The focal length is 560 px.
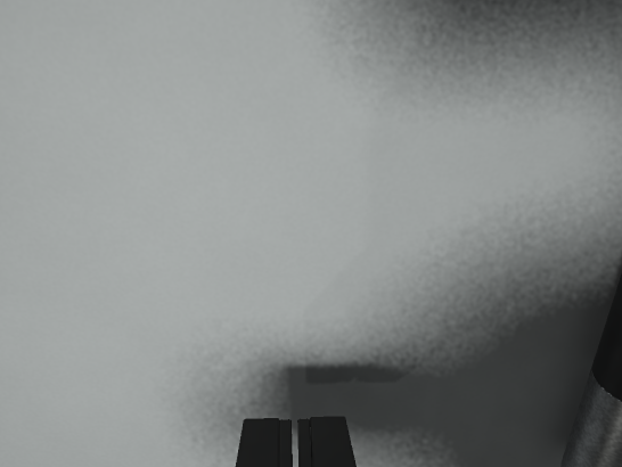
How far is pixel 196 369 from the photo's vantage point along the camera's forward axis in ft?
0.34

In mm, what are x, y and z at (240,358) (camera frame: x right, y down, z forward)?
(-13, 23, 103)

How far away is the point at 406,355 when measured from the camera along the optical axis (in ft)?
0.34

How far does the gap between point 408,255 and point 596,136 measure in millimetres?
33

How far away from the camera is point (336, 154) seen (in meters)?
0.08

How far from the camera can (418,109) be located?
8.1cm

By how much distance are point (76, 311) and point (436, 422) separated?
7.2 centimetres

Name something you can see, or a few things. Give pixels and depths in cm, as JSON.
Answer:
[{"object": "battery", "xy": [621, 394], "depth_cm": 9.4}]

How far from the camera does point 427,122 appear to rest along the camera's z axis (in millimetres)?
82

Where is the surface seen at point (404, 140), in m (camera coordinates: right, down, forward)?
(0.014, -0.014, 0.083)

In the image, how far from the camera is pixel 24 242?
0.09 metres

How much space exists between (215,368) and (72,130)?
4.9 cm

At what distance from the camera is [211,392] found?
4.20 inches

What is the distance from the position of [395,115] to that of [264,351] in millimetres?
49

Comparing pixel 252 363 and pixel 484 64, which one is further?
pixel 252 363

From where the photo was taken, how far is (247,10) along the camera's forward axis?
0.240 ft
